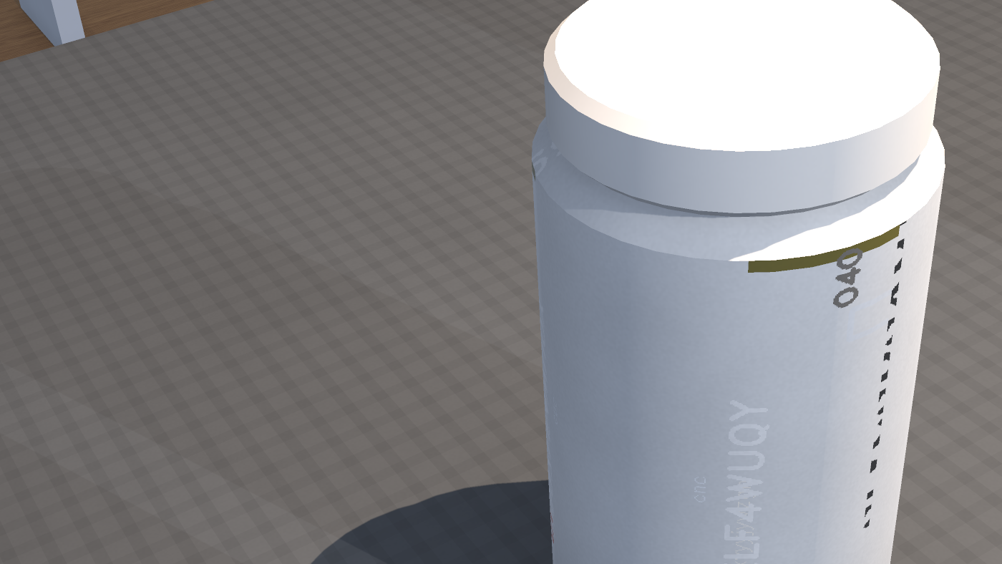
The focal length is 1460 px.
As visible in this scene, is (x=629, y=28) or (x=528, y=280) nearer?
(x=629, y=28)

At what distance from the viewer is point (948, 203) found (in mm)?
433

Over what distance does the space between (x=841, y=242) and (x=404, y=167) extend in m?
0.257

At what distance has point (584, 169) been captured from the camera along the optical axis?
0.236 metres

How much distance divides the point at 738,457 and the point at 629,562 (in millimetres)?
37

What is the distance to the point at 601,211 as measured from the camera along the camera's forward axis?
23.6 cm

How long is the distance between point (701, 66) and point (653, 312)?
1.59 inches

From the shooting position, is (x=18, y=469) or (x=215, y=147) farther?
(x=215, y=147)

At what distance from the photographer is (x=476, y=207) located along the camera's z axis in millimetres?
447

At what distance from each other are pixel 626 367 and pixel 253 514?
0.430 ft

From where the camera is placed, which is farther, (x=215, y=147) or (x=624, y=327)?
(x=215, y=147)

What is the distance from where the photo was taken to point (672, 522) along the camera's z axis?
262 mm

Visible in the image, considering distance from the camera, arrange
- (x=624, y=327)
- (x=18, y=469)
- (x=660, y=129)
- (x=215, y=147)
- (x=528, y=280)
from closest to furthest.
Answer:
(x=660, y=129), (x=624, y=327), (x=18, y=469), (x=528, y=280), (x=215, y=147)

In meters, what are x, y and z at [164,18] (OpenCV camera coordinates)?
(-0.132, -0.103, 0.571)

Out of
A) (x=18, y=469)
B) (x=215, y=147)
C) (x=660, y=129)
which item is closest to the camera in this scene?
(x=660, y=129)

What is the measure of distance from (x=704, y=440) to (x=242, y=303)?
0.647 ft

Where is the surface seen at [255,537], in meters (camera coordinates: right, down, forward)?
(-0.057, 0.059, 0.337)

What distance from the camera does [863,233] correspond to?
229 mm

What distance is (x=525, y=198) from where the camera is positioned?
1.473 feet

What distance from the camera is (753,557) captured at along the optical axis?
264 mm

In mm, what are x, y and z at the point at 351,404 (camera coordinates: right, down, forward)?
(-38, 31, 374)

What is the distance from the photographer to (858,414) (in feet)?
0.822

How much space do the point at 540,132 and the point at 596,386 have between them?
46 millimetres
